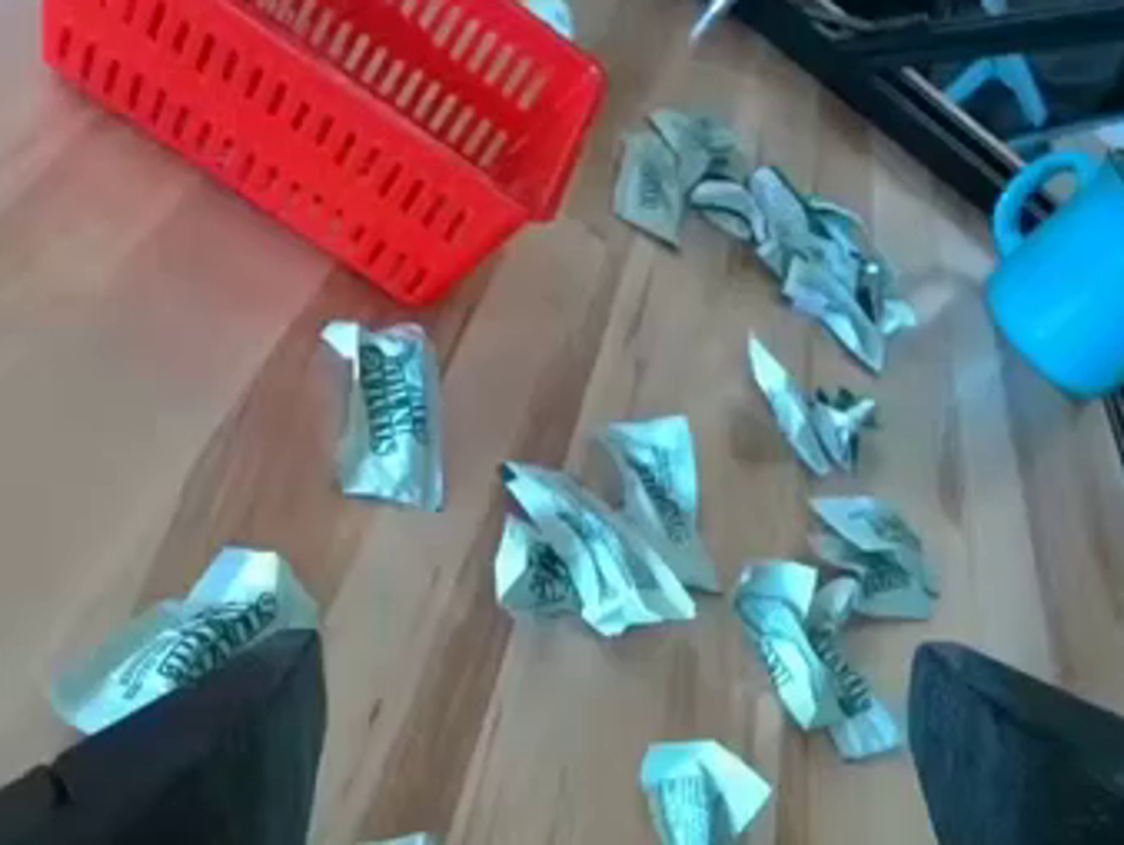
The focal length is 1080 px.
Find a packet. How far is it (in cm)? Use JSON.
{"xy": [390, 367], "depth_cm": 29.6}
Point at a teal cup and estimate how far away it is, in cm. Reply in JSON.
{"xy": [1122, 281], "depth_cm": 56.0}
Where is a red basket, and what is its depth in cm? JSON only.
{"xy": [430, 84], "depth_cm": 37.6}
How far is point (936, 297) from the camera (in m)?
0.590
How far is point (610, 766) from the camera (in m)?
0.270
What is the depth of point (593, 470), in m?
0.335
